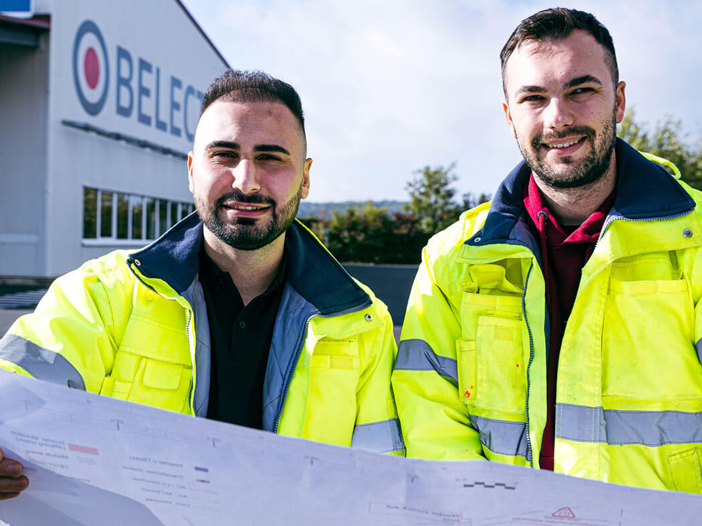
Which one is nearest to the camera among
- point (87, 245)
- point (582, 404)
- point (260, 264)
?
point (582, 404)

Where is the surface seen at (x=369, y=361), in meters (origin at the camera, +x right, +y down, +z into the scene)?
(0.06, 0.30, 1.96)

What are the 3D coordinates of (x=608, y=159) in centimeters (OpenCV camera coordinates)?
(80, -32, 198)

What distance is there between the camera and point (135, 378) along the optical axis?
5.91ft

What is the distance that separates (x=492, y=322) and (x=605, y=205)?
1.79 feet

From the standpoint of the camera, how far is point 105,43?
18.4 metres

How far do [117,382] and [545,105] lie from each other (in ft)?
4.94

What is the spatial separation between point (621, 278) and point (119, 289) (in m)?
1.46

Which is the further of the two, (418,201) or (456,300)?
(418,201)

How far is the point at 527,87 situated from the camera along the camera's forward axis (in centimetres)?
200

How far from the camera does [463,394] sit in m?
1.92

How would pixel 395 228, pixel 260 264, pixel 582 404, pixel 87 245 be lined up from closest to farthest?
pixel 582 404, pixel 260 264, pixel 87 245, pixel 395 228

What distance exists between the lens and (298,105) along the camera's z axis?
2.23m

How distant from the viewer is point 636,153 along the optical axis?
2039 mm

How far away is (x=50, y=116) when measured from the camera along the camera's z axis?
15795mm

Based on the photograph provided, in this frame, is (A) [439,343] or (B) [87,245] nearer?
(A) [439,343]

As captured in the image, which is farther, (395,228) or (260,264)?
(395,228)

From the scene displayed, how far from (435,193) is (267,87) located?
134 ft

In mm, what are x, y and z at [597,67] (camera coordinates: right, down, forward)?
(759, -604, 1974)

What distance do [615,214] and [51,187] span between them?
53.3ft

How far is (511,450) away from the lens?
1.80m

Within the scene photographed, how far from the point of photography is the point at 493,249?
1.93 meters

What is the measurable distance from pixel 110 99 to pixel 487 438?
1912 centimetres
